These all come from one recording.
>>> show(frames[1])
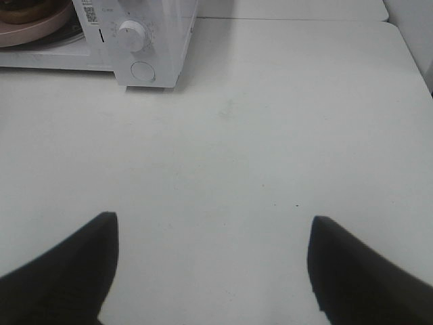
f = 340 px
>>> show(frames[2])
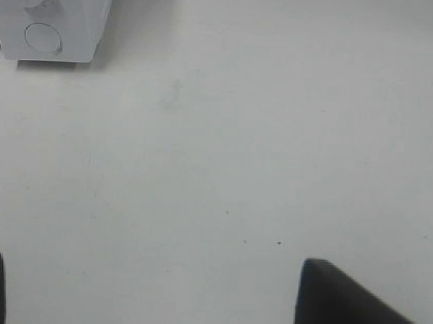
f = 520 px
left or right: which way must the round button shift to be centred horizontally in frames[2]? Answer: right
